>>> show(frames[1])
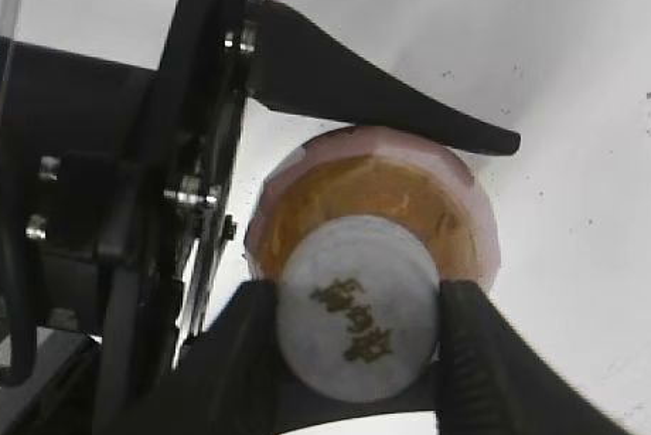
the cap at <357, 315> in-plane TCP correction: left 1 mm and up 14 mm
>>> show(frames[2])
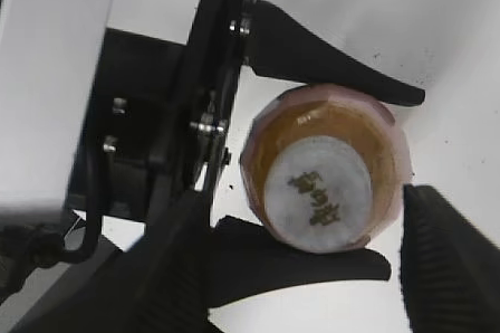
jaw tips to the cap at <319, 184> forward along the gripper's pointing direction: 19 mm
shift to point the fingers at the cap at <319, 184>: right 3 mm and up 0 mm
